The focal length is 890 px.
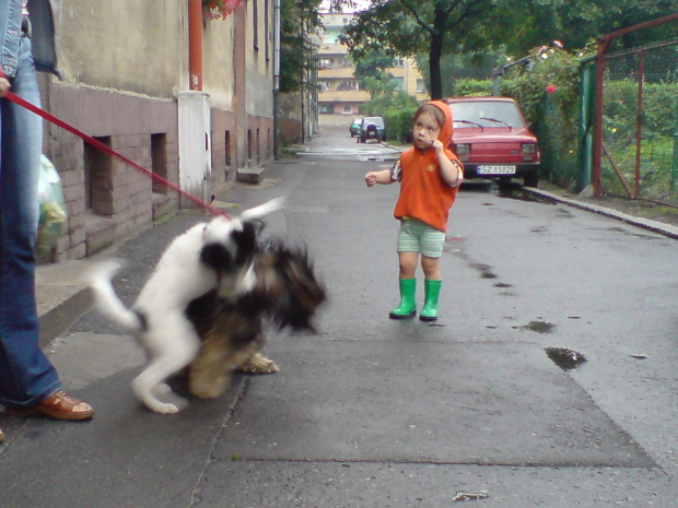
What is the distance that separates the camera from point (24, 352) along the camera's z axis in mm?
3410

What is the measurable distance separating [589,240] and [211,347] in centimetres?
654

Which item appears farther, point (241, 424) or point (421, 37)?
point (421, 37)

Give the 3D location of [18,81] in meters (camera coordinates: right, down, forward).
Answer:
(-1.19, -0.64, 3.27)

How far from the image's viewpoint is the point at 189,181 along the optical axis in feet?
36.1

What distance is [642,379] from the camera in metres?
4.34

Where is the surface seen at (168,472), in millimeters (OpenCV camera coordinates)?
(-591, 760, 3080)

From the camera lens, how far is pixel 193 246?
3498 millimetres

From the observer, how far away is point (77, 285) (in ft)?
17.8

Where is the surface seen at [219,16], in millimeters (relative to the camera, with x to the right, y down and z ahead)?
(-1774, -3515, 13133)

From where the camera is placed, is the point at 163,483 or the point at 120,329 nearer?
the point at 163,483

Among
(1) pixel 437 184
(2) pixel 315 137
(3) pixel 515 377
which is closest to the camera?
(3) pixel 515 377

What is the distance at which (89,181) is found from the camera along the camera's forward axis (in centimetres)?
801

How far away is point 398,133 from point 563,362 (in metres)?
52.7

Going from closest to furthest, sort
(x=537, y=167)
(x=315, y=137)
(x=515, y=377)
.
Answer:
(x=515, y=377)
(x=537, y=167)
(x=315, y=137)

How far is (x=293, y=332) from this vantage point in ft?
11.9

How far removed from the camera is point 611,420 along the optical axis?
372 cm

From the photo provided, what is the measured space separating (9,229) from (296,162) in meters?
23.6

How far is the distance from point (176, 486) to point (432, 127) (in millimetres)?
2915

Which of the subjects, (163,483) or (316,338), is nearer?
(163,483)

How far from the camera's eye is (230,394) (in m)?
3.94

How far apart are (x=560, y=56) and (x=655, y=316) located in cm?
1115

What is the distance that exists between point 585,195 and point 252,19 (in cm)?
1048
